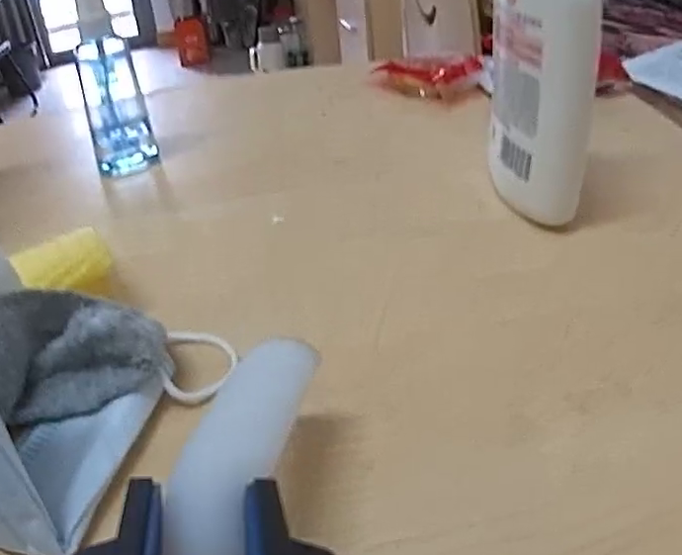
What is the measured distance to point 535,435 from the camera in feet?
0.660

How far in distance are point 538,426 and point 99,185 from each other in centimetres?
29.2

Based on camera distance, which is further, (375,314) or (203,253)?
(203,253)

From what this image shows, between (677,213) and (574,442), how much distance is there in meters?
0.202

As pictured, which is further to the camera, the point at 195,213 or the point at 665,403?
the point at 195,213

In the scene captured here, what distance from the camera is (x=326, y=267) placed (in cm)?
28.0

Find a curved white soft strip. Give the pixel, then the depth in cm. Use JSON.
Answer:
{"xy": [250, 419], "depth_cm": 13.7}

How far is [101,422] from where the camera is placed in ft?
0.620

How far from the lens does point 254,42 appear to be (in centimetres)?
310.7

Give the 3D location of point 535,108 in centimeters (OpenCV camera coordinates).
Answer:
(9.7, -8.2, 27.9)

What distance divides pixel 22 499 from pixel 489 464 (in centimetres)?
14.6

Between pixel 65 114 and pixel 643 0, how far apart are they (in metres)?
0.946

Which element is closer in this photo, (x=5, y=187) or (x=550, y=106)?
(x=550, y=106)

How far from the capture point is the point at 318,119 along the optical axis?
424mm

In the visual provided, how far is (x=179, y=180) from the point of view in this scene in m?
0.357

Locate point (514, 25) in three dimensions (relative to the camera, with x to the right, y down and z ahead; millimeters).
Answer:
(90, -122, 271)

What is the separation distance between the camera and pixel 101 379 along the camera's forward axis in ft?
0.649

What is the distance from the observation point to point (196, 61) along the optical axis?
3.030 m
